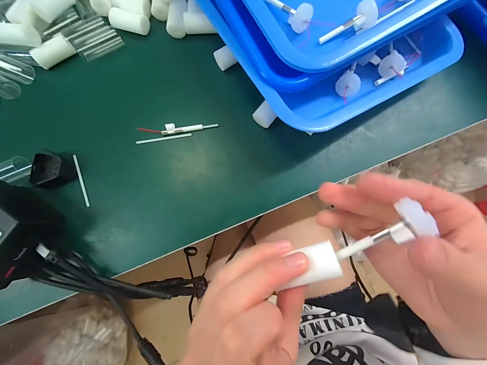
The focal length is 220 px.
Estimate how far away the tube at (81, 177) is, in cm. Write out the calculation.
Edges: (73, 154), (88, 207)
True span ≈ 5.8 cm
Span in pixels = √((88 − 73)² + (207 − 154)²) = 55 px
Depth = focal length × true span / span in pixels = 220 × 5.8 / 55 = 23.2 cm
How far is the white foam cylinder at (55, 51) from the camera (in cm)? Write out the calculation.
Edges: (35, 61), (69, 42)
True span ≈ 4.5 cm
Span in pixels = √((69 − 35)² + (61 − 42)²) = 39 px
Depth = focal length × true span / span in pixels = 220 × 4.5 / 39 = 25.4 cm
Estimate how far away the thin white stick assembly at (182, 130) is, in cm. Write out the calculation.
Edges: (136, 128), (218, 124)
True span ≈ 8.9 cm
Span in pixels = √((218 − 136)² + (128 − 124)²) = 82 px
Depth = focal length × true span / span in pixels = 220 × 8.9 / 82 = 23.9 cm
